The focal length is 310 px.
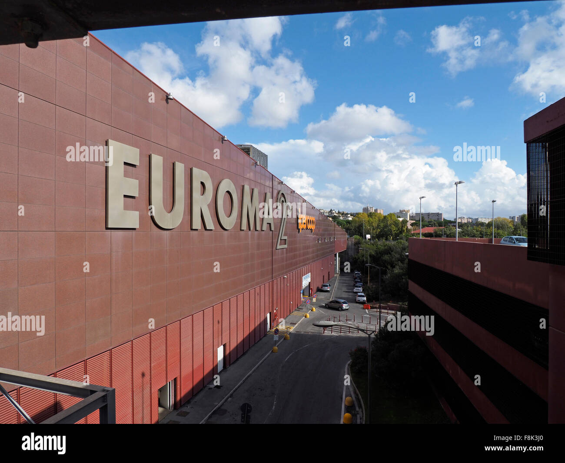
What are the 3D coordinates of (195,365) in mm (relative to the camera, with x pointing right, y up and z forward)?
(-5078, -7825, 18172)

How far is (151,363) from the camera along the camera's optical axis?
14625 millimetres

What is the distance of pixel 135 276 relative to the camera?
13508 mm

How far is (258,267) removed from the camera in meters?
27.9

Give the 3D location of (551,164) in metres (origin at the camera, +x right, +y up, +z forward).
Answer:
(7.25, 1.79, 8.41)

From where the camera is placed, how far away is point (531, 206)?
9.00 metres

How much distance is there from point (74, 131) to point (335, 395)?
18.6 metres

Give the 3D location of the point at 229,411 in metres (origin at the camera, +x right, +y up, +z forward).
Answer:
(-2.83, -9.60, 16.59)

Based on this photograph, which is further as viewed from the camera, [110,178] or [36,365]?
[110,178]

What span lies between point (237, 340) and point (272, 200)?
1419 centimetres

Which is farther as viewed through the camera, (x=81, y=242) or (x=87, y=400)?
(x=81, y=242)

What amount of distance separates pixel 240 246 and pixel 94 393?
64.0 feet

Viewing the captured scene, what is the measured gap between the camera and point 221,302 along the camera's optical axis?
21.3m

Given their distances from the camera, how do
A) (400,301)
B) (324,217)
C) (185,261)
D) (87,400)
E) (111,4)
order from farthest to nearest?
(324,217)
(400,301)
(185,261)
(87,400)
(111,4)

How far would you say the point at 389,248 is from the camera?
61.5m

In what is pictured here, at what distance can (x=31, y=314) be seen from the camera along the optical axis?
9461 mm

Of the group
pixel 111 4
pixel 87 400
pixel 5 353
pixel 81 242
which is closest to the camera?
pixel 111 4

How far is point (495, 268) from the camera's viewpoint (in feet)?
38.9

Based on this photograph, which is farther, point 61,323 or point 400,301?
point 400,301

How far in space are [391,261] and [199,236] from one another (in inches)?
1750

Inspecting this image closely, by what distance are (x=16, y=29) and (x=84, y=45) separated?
33.4 feet

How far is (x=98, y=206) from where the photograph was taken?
11.6 meters

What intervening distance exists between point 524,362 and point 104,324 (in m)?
14.6
